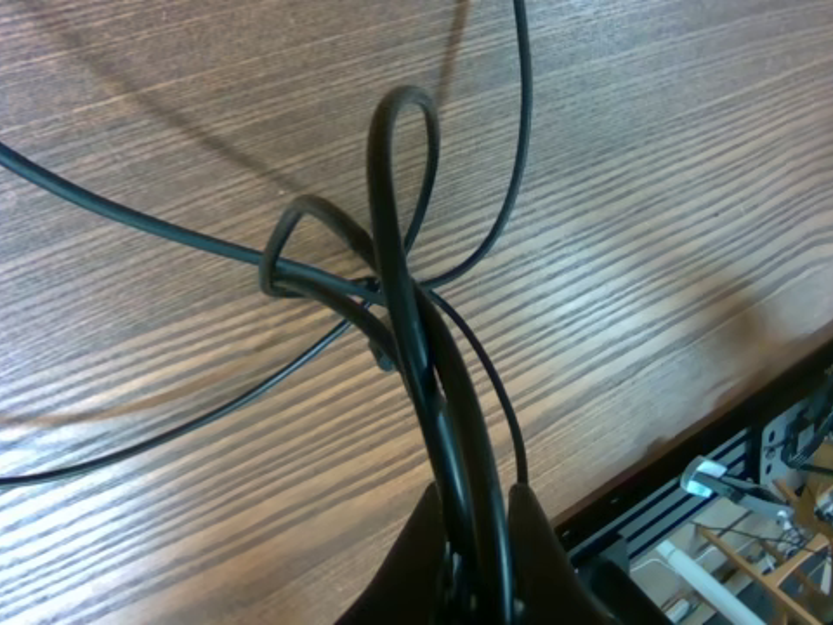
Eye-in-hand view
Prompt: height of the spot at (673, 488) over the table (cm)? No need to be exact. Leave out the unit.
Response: 2

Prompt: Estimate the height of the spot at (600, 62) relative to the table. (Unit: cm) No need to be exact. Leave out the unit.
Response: 0

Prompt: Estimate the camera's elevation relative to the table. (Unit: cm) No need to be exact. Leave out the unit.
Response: 21

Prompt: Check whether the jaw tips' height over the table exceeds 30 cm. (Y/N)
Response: N

